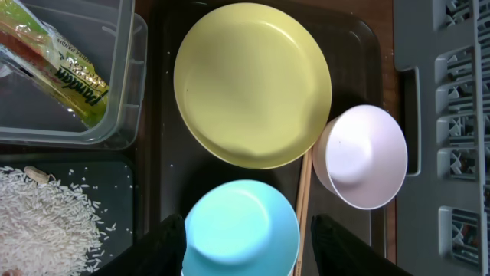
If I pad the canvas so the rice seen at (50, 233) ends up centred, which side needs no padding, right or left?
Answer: right
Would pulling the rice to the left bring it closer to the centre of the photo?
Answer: no
